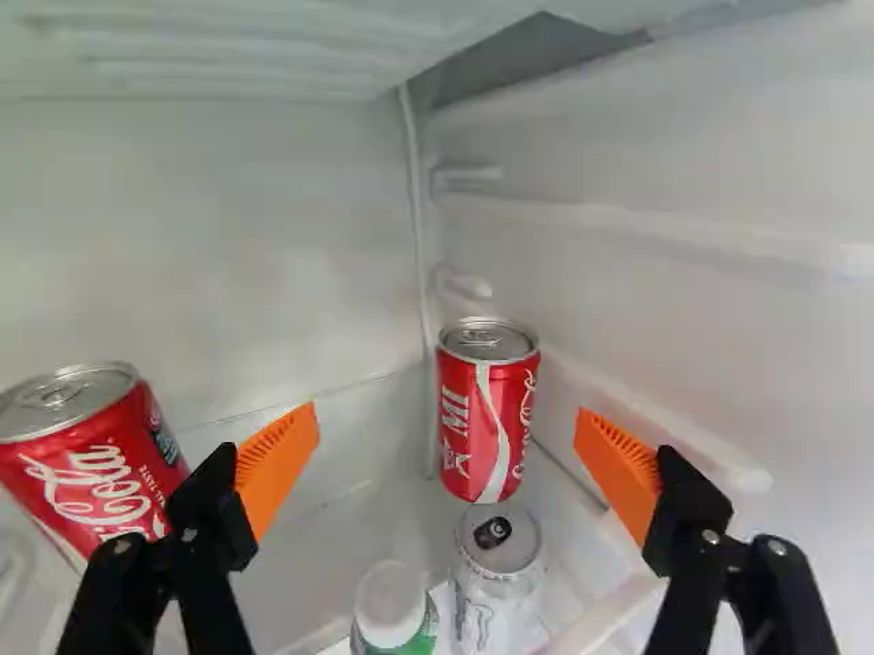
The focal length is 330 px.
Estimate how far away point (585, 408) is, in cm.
17.7
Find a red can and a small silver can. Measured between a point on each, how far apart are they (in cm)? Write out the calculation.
Red can: pixel (486, 355), depth ~ 16.4 cm
Small silver can: pixel (499, 572), depth ~ 18.4 cm
Offset in the image plane ~ 12.4 cm
Depth offset = 18.4 - 16.4 = 2.0 cm
Distance = sqrt(offset in the image plane**2 + depth offset**2) = sqrt(12.4**2 + 2.0**2) = 12.6 cm
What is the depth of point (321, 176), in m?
0.259
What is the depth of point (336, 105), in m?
0.247
